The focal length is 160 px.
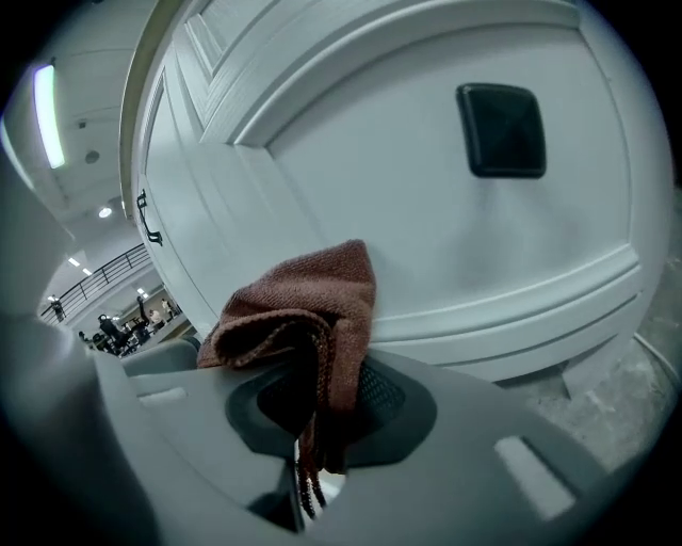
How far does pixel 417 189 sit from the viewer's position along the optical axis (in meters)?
0.06

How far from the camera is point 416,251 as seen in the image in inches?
3.04

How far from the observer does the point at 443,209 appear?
0.06 metres

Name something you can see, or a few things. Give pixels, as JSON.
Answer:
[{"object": "cloth", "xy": [304, 309]}]

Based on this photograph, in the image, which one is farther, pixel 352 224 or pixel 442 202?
pixel 352 224

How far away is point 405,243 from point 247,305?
0.10m

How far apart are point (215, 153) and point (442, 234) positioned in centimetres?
14.9

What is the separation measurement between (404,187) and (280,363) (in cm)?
11.2

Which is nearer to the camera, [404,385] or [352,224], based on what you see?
[404,385]

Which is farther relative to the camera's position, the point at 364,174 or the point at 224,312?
the point at 224,312

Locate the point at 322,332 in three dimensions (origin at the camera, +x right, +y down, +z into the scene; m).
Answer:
(-0.010, 0.035, 0.085)

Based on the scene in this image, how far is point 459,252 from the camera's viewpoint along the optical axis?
69 millimetres

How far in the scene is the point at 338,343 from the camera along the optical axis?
85mm

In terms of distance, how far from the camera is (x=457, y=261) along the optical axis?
72mm

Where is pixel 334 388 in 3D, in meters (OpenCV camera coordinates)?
(-0.004, 0.068, 0.078)

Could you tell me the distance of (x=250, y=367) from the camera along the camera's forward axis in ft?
0.25

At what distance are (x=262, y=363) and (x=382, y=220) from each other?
103mm

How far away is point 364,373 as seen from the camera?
3.20 inches
